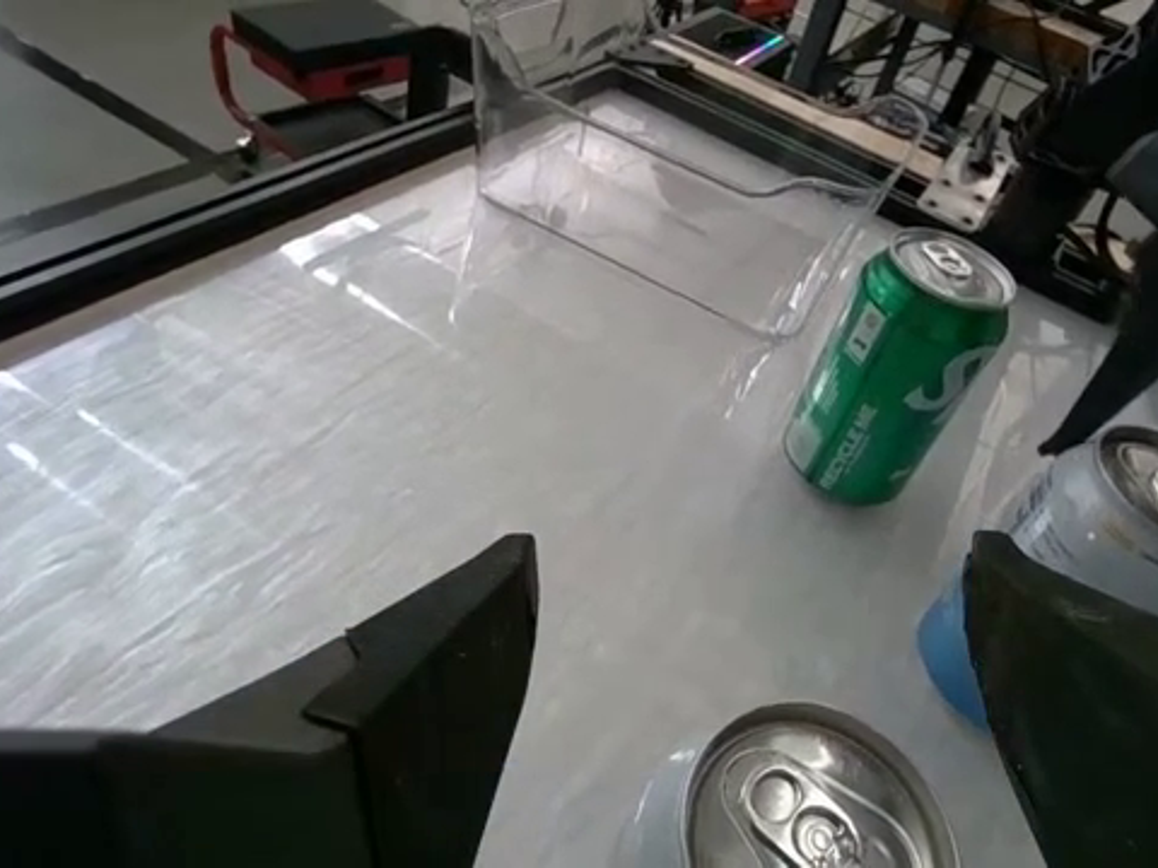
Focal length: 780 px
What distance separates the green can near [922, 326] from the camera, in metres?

About 0.312 metres

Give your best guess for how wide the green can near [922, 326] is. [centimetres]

About 6.2 centimetres

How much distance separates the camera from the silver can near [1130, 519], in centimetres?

About 24.0 centimetres

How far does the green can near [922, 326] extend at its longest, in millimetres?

About 128 millimetres

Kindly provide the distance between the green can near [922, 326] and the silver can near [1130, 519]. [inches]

About 4.3 inches

